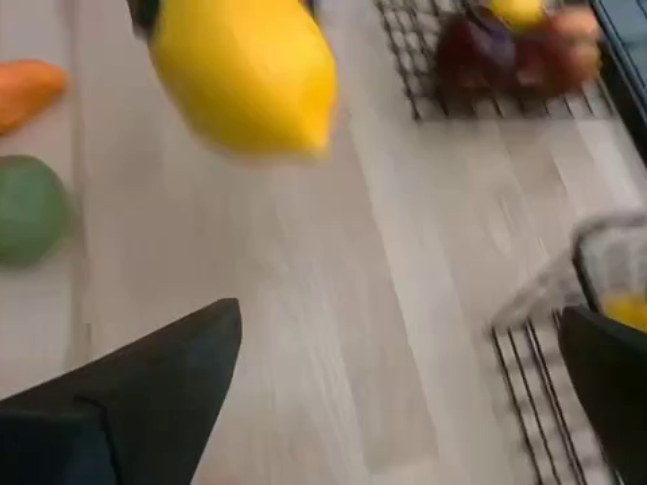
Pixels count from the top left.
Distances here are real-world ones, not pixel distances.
Now find how far the spot at (x=333, y=156) is from the spot at (x=343, y=33). No need to be exact. Say it as you would aloud.
=> Thirteen centimetres
The spot at (x=588, y=438) and the spot at (x=421, y=279): distance? No need to be exact. Say it as you would aloud.
=> Sixteen centimetres
From the camera's point of view, is the spot at (x=421, y=279) more than 60 centimetres away? Answer yes or no.
=> No
